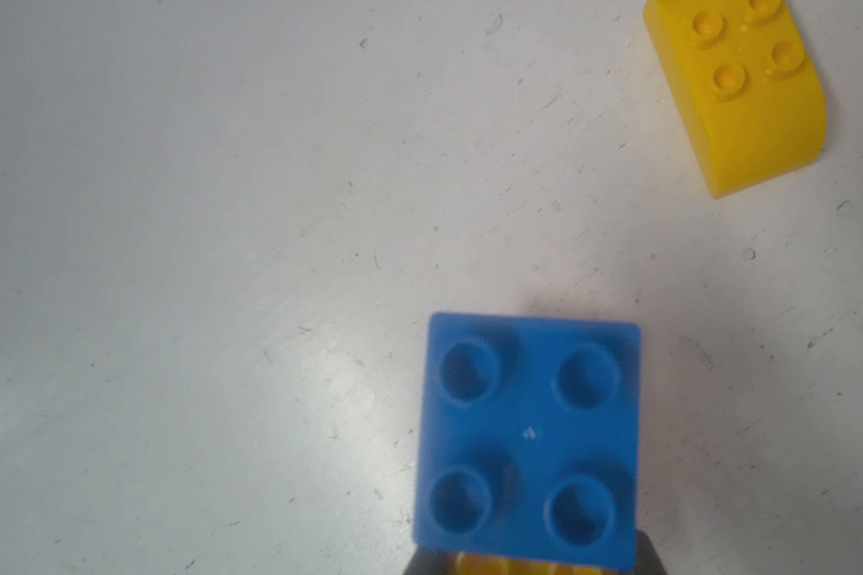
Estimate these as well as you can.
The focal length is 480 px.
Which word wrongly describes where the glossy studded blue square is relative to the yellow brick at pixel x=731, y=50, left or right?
right
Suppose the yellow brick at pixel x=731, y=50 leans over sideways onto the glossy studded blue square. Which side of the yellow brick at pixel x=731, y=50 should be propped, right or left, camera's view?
left
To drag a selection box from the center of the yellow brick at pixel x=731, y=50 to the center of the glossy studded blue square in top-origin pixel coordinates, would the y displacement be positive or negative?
positive
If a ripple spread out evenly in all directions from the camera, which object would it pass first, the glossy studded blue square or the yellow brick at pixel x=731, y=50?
the glossy studded blue square
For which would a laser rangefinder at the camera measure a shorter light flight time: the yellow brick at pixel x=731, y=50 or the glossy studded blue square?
the glossy studded blue square
